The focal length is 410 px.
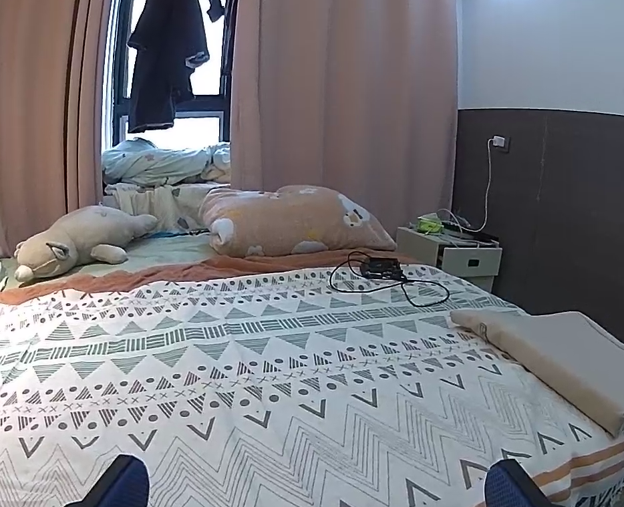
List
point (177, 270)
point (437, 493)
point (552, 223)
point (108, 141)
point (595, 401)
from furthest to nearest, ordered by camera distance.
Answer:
point (108, 141)
point (552, 223)
point (177, 270)
point (595, 401)
point (437, 493)

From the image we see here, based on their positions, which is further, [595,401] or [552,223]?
[552,223]

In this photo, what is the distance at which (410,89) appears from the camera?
6.445ft

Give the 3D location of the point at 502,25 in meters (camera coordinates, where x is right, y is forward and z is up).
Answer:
(0.976, 1.794, 1.280)

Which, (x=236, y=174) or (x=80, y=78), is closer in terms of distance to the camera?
(x=80, y=78)

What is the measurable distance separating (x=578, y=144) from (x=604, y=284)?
0.607 meters

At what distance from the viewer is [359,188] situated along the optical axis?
1.939 metres

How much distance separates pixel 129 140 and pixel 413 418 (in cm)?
203.3

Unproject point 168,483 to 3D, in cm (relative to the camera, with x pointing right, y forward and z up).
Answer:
(-15.5, 36.4, -23.5)

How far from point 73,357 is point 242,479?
45.7 cm

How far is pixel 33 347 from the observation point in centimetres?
67.2

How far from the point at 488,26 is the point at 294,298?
6.381ft

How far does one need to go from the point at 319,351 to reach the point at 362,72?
1.538 m

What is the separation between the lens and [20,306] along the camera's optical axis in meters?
0.840

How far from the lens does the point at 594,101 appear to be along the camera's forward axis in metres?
1.384

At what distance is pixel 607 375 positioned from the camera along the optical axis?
1.776ft

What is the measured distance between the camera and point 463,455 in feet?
1.382

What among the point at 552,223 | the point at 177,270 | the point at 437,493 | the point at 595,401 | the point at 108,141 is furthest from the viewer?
the point at 108,141

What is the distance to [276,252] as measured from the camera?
1.347 metres

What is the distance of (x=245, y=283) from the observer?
1049mm

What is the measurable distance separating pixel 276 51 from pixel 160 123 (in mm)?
702

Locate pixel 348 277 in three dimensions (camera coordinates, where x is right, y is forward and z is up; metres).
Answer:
(0.099, 1.120, -0.065)

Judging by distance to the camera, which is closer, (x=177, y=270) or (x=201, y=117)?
(x=177, y=270)
